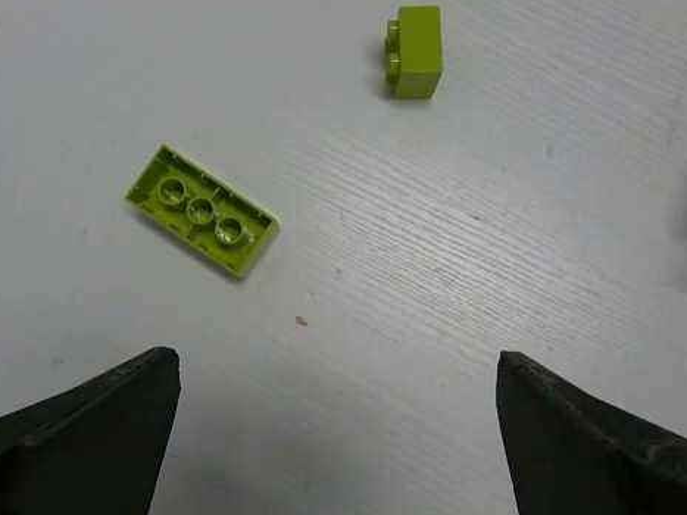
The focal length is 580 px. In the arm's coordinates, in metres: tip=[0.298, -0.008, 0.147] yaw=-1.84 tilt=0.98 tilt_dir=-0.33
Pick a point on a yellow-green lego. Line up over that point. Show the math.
Yellow-green lego: pixel (414, 36)
Going straight down, the gripper lands at: (322, 357)
Offset right in the image ≈ 0.040 m
Offset up in the image ≈ 0.147 m
Image right, in the arm's axes = (cos(yaw), sin(yaw)) = (cos(-1.84), sin(-1.84)) = (-0.266, -0.964)
Image up, in the arm's axes = (-sin(yaw), cos(yaw)) = (0.964, -0.266)
Move = offset right · image right + offset up · image up = 0.040 · (-0.266, -0.964) + 0.147 · (0.964, -0.266) = (0.131, -0.078) m
New position = tip + move = (0.298, -0.008) + (0.131, -0.078) = (0.429, -0.086) m
Length of the move = √(0.131² + (-0.078)²) = 0.152 m
Lined up before moving (within 0.02 m)? 0.152 ≥ 0.02, so no
